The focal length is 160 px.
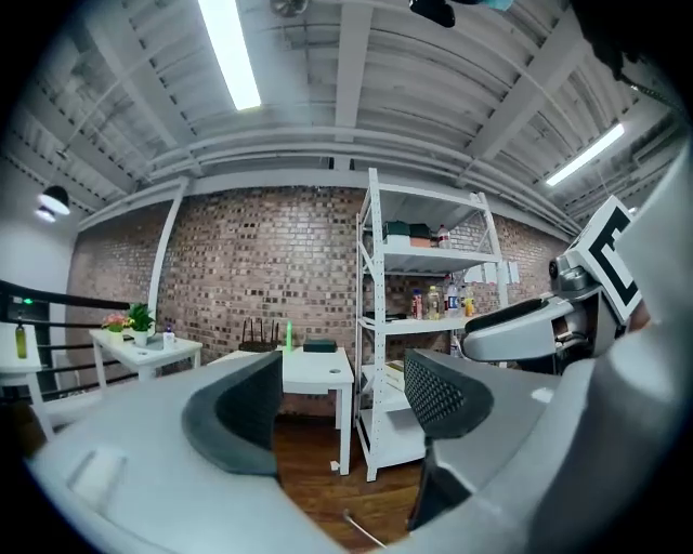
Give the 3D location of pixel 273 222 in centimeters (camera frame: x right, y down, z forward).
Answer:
(-72.4, -50.6, 147.0)

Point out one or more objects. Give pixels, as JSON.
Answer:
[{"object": "stick", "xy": [363, 529]}]

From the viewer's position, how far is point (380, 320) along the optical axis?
0.765 meters

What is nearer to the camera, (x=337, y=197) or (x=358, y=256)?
(x=358, y=256)

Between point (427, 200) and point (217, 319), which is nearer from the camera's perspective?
point (427, 200)

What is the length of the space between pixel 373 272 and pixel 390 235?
0.231 meters

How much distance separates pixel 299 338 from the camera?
1.293 m

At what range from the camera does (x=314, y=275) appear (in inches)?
55.68

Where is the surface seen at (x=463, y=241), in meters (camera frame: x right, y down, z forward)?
(1.356, -0.380, 1.662)

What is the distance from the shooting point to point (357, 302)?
1343 mm

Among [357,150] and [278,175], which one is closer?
[357,150]

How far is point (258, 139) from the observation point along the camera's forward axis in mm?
1428

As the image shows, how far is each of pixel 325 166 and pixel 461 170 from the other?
1559mm

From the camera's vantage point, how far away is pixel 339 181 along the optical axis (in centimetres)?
163.5

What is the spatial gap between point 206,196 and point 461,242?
303.6 cm

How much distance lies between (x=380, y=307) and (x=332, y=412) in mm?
1172

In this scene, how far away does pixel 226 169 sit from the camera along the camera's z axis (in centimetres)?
156.2

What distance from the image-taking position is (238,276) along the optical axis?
4.380 ft
